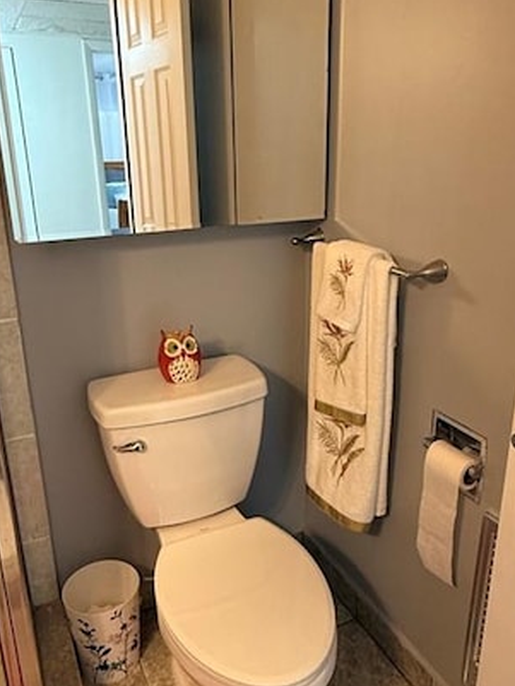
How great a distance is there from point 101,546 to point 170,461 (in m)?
0.44

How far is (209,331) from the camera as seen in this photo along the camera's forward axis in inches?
62.8

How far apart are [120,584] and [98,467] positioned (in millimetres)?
335

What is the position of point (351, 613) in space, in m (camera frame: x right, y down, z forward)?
(0.27, 0.79, 1.77)

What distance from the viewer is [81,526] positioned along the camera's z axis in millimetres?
1623

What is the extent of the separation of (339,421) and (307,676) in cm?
55

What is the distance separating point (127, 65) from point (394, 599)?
1.44m

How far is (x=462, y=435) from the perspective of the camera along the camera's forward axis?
122 centimetres

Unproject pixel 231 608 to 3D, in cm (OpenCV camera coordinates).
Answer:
(-6, 55, 125)

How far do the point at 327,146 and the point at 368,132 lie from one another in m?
0.15

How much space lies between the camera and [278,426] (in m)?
1.78

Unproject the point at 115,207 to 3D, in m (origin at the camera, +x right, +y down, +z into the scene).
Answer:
(-0.32, -0.30, 1.33)

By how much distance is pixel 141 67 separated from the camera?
1273mm

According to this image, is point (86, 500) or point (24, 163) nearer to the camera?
point (24, 163)

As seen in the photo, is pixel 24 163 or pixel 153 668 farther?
pixel 153 668

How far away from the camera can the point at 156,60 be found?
1.28 meters

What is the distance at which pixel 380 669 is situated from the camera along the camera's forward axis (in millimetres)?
1605

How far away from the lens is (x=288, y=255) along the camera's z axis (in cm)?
162

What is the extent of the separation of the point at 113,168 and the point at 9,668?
105cm

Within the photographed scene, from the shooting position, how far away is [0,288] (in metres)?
1.35

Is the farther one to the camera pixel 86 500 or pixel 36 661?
pixel 86 500
